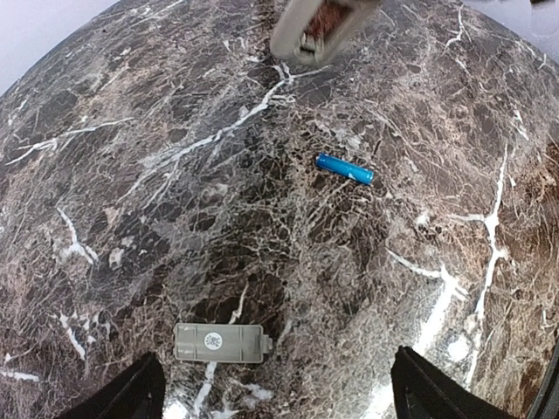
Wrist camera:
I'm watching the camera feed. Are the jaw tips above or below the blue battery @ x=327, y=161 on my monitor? In the image, the jaw tips are below the blue battery @ x=327, y=161.
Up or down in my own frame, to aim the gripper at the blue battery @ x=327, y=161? To aim directly at the blue battery @ x=327, y=161, the end effector must shift, in its own frame, up.
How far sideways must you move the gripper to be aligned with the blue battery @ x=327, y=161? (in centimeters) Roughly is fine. For the blue battery @ x=327, y=161: 4 cm right.
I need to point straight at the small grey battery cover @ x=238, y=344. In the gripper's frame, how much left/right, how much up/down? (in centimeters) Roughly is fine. Aligning the claw with the small grey battery cover @ x=238, y=344 in the gripper frame takes 2 cm left and 6 cm down.
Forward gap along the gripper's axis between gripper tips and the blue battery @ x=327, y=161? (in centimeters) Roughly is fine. Roughly 15 cm ahead of the tips.
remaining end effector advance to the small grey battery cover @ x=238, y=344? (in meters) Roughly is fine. Something like 0.06 m.
